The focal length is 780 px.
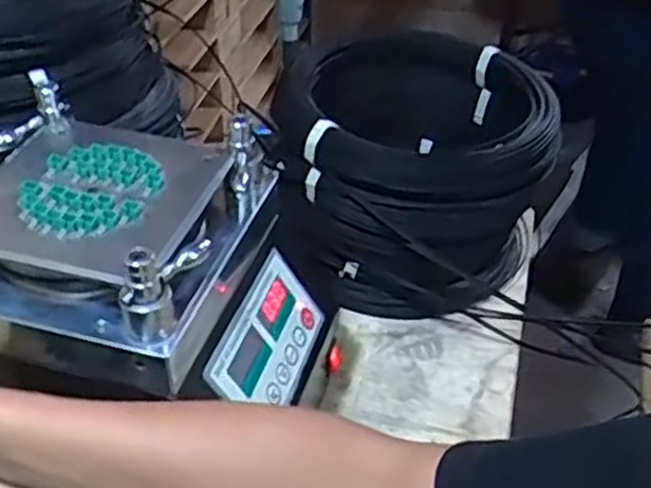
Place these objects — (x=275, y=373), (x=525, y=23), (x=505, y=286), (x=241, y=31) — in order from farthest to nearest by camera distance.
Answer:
(x=525, y=23), (x=241, y=31), (x=505, y=286), (x=275, y=373)

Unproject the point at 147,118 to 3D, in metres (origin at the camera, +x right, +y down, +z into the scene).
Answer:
(-0.212, -0.150, 0.935)

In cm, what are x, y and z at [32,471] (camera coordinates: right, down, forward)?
(-14.6, 11.3, 39.0)

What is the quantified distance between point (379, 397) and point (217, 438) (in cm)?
42.4

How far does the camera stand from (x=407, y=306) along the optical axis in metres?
0.876

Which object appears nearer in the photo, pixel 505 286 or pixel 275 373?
pixel 275 373

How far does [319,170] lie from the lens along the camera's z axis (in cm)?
80.4

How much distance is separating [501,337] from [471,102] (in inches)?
13.07

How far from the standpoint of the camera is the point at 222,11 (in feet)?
6.974

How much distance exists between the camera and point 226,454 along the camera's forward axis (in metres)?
0.384

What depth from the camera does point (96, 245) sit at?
0.544 meters

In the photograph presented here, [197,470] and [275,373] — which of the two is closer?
[197,470]

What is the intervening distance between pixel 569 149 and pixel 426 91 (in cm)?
176.3

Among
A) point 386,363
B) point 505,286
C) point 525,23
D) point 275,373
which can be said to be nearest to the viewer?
point 275,373

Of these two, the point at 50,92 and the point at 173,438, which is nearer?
the point at 173,438

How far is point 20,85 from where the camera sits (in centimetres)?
81.5

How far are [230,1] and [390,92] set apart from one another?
4.121 feet

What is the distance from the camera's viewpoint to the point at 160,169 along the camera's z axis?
0.604 meters

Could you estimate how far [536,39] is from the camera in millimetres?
2801

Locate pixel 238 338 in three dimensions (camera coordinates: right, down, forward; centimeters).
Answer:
(-6.9, 7.4, 61.5)

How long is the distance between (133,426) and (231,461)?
53 mm

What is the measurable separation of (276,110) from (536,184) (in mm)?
305

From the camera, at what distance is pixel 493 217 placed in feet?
2.778
